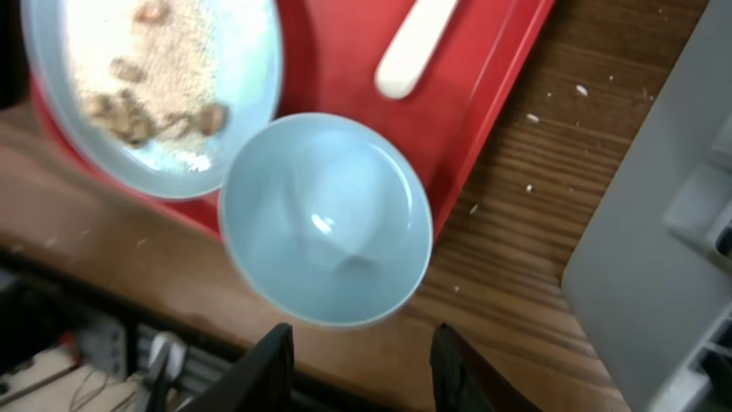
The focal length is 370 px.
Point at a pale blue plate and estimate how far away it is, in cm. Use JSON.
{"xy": [326, 219], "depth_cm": 24.3}
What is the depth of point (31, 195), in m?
0.32
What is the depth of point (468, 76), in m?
0.20
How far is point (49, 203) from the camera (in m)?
0.32
